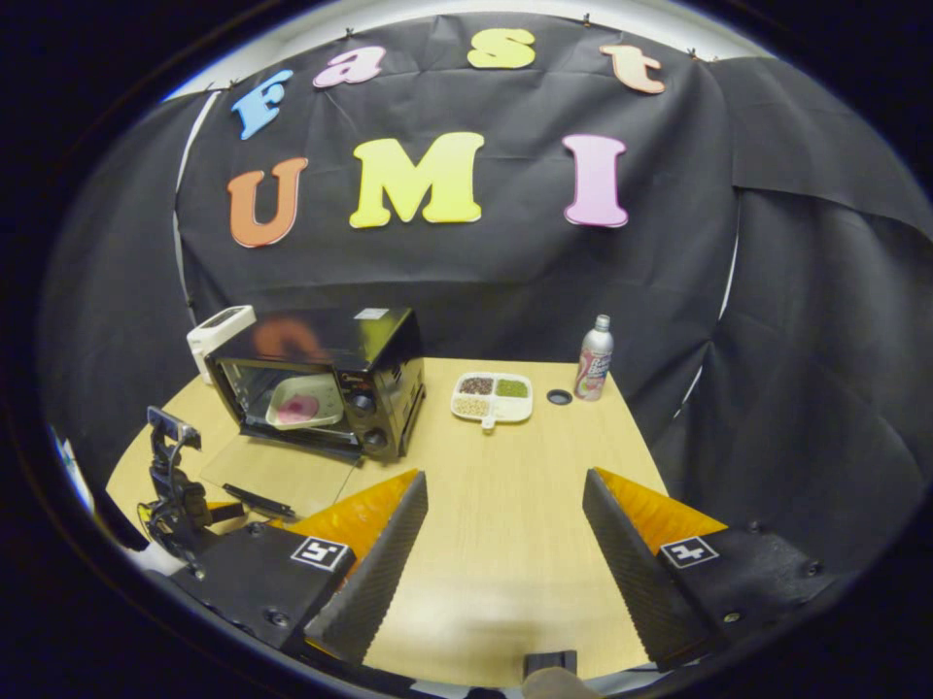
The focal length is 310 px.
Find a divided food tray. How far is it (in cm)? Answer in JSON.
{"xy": [478, 404], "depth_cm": 59.6}
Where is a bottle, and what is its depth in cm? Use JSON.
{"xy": [599, 341], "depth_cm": 58.1}
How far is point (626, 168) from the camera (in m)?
0.616
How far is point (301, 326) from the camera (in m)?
0.479
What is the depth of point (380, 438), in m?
0.422
